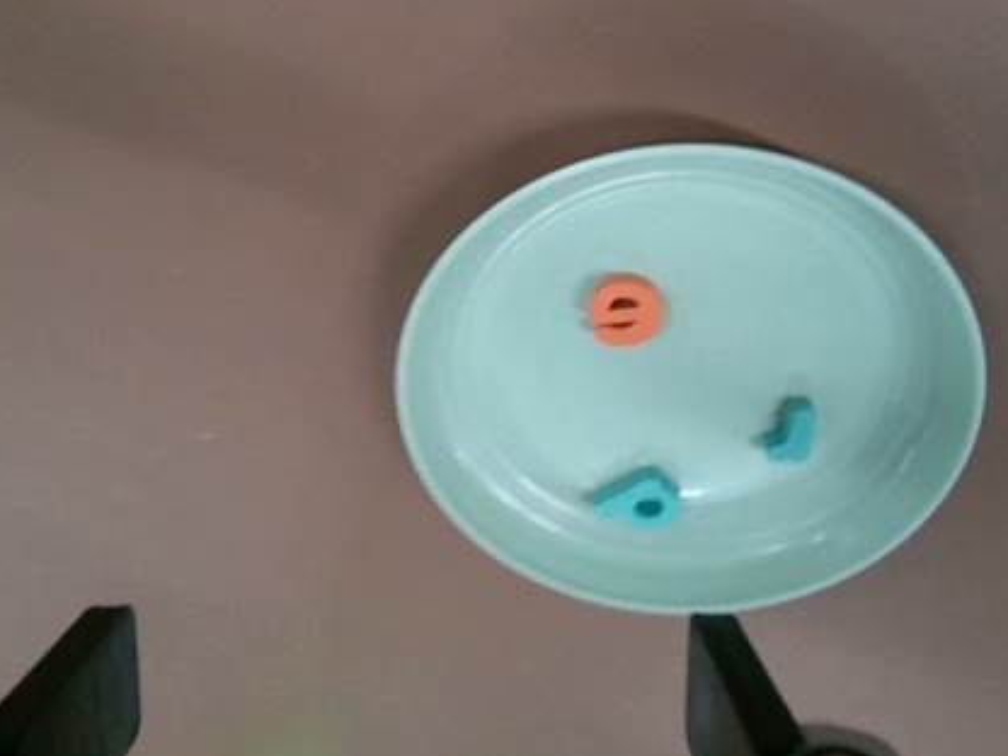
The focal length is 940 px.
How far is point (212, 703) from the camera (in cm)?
49.2
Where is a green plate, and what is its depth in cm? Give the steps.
Pixel: (803, 289)
Endpoints: (398, 379), (984, 379)
Apparent size = 984 - 398 = 586 px
Physical size: about 19.6 cm
Depth = focal length * physical size / apparent size = 940 * 19.6 / 586 = 31.4 cm
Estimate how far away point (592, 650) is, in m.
0.43
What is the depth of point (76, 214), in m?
0.35
